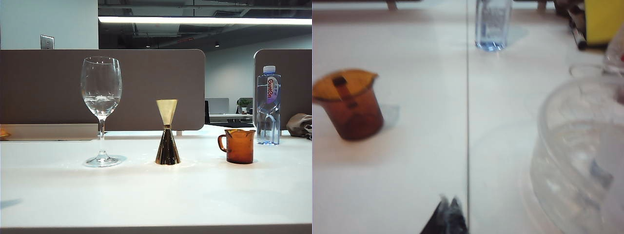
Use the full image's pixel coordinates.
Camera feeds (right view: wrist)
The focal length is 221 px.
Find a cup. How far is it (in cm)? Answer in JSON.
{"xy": [348, 103], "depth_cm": 21.0}
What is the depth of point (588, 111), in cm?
27.9
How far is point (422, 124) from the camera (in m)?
0.266
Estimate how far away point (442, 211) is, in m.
0.086
